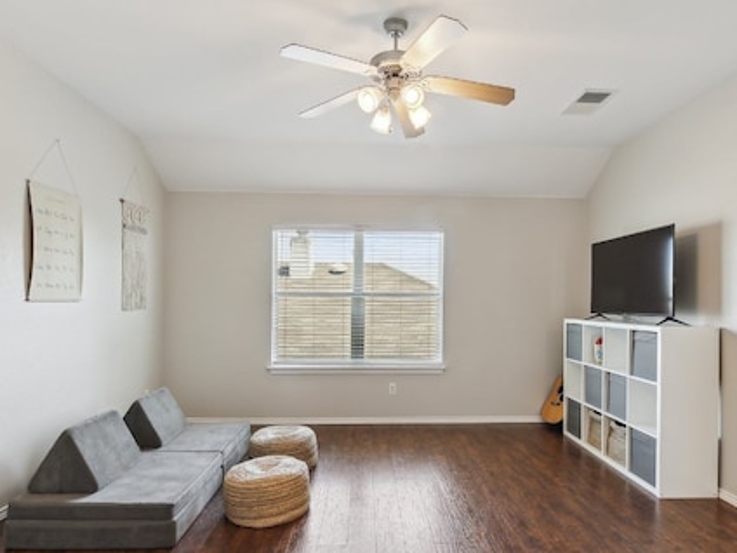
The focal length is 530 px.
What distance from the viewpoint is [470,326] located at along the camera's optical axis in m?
5.53

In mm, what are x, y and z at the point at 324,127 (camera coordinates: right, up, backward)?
(-361, 1230, -4465)

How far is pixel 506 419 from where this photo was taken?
5.47 metres

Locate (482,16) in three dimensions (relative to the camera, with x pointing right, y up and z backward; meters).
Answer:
(0.58, 1.30, -2.68)

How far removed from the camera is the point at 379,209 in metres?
5.59

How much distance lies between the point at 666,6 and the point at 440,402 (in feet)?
13.1

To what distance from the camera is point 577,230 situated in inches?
221

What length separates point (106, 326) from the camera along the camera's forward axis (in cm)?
418

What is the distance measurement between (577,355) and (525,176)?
1860 millimetres

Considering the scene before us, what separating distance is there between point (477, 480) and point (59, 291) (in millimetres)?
3121

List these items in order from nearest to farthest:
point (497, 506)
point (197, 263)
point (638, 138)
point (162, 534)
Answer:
point (162, 534), point (497, 506), point (638, 138), point (197, 263)

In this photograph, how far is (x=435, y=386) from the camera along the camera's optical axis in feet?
18.0

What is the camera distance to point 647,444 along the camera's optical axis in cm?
356

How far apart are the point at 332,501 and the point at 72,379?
1989mm

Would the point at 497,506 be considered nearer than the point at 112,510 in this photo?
No

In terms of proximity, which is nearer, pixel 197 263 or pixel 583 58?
pixel 583 58

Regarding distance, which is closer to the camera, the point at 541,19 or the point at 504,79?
the point at 541,19

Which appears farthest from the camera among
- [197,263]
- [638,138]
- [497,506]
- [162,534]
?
[197,263]

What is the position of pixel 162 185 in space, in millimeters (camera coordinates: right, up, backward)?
(-2066, 911, -5453)

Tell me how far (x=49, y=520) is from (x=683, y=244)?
436 centimetres

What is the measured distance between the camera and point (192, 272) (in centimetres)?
551

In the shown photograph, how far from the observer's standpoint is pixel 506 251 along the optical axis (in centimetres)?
559

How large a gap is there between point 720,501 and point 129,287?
15.4 feet
